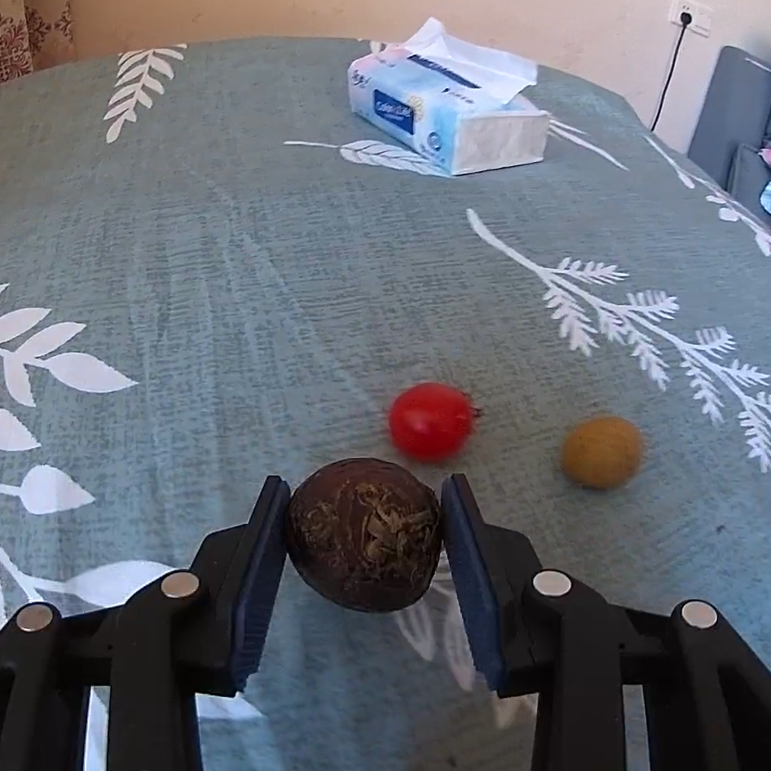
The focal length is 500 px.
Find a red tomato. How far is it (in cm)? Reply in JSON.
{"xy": [430, 419], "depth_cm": 15.6}
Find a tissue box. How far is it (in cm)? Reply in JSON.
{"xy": [449, 109], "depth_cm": 27.3}
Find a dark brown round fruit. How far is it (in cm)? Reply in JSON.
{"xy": [363, 533], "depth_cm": 10.5}
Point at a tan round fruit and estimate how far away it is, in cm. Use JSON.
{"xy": [601, 451], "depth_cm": 15.3}
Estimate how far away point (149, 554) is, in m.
0.13
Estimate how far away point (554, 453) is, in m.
0.17
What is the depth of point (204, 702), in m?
0.11
